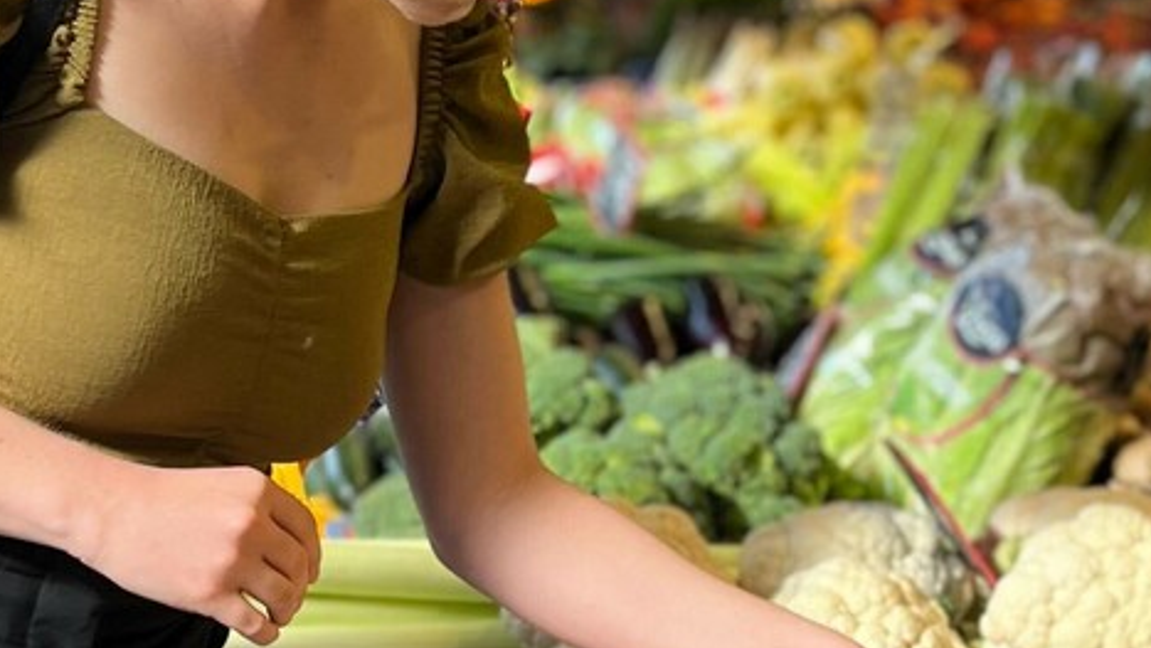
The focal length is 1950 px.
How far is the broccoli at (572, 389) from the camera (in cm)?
237.3
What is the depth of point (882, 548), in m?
1.901
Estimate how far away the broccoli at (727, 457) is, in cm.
220.7
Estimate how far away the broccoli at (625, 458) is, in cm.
213.9
